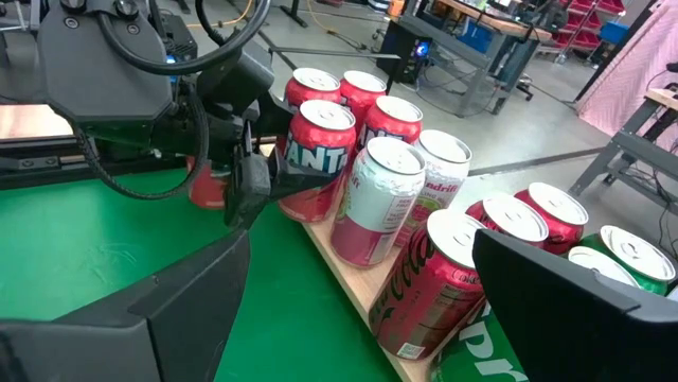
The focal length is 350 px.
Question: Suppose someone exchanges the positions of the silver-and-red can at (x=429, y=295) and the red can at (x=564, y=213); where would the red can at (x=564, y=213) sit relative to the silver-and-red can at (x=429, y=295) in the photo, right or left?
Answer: left

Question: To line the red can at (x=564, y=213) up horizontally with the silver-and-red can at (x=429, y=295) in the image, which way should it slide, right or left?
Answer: left

